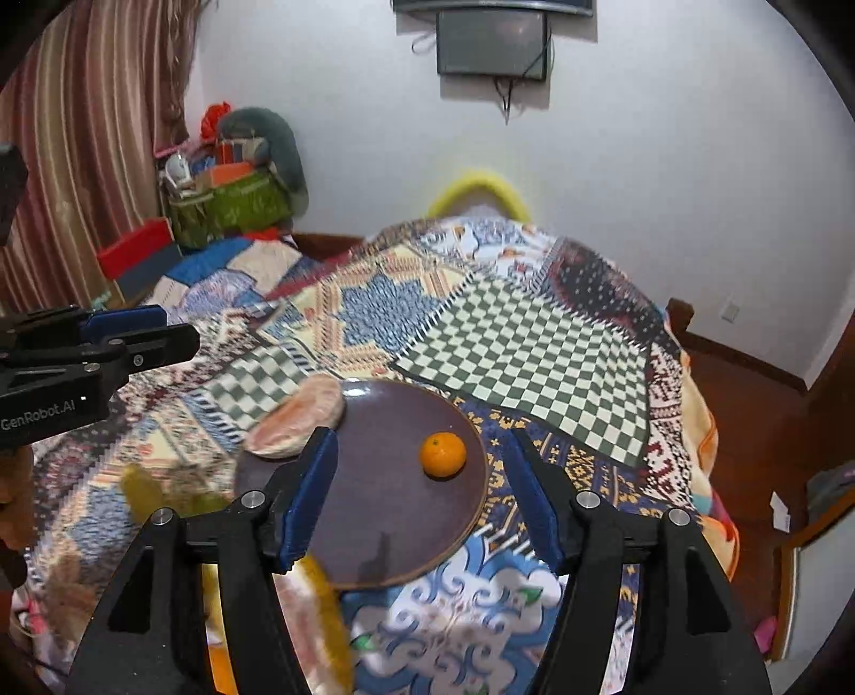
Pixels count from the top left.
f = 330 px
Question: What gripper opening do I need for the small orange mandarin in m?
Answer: 0.034 m.

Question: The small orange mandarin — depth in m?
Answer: 0.225 m.

